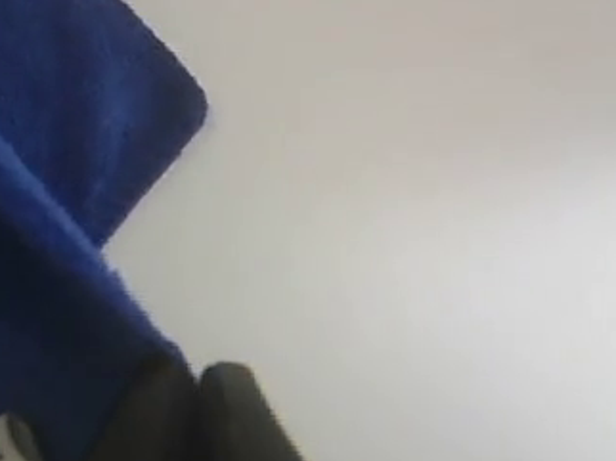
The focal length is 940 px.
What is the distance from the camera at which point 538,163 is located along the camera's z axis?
12.43 inches

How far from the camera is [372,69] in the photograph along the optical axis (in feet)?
0.952

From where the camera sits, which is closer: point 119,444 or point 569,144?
point 119,444

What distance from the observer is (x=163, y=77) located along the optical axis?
254 millimetres

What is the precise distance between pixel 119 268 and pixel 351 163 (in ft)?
0.259

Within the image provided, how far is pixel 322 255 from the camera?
0.889 feet

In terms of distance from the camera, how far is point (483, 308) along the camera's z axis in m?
0.295

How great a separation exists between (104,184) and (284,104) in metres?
0.061

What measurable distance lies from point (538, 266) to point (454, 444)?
0.064m

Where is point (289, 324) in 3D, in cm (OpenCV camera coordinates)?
(-0.5, 2.6, 26.2)

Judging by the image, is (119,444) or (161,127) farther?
(161,127)

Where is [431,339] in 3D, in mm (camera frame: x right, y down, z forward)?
(35, 32, 284)

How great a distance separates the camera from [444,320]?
28.8 centimetres

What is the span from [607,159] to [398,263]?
0.093 meters

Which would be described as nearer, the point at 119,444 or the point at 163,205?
the point at 119,444

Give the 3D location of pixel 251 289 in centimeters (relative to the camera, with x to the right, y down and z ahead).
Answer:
(-1.5, 1.6, 25.8)

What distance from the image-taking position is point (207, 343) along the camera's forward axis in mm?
249

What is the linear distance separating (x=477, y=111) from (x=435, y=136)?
0.019 meters

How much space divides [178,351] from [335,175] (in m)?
0.078

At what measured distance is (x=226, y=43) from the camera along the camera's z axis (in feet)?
0.875

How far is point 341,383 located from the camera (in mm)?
267
